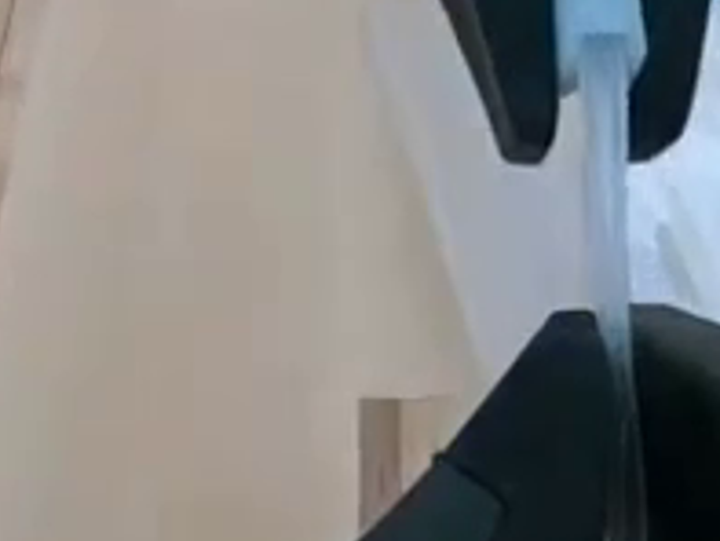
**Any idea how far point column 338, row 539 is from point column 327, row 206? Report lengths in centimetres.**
8.6 centimetres

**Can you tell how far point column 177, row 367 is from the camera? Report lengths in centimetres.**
28.6 centimetres

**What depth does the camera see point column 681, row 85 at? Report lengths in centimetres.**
11.0 centimetres

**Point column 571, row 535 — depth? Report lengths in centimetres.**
6.5 centimetres

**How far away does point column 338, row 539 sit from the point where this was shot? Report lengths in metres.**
0.264 metres

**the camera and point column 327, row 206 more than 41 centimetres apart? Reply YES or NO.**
NO

